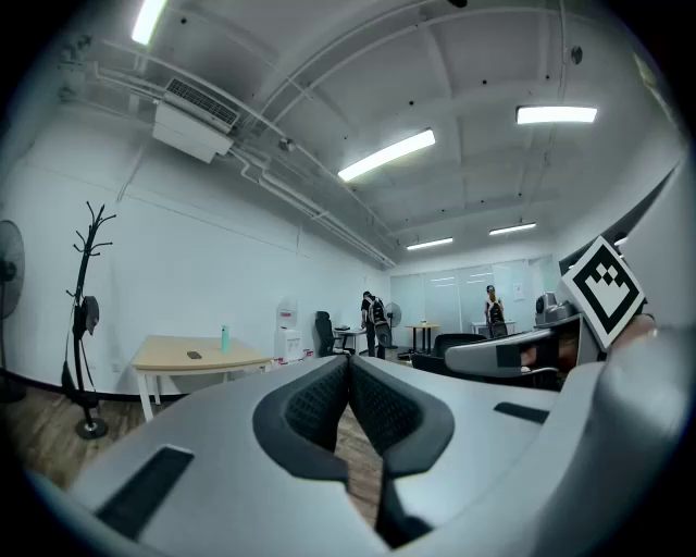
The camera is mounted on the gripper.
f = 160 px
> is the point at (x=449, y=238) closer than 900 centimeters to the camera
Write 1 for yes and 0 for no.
1
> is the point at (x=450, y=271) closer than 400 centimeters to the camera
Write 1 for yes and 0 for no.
0
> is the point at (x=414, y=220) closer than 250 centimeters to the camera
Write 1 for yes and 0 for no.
0
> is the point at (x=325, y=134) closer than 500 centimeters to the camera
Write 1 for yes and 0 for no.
1
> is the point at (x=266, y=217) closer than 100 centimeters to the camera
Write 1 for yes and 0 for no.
0
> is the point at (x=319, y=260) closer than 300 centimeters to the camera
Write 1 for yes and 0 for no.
0
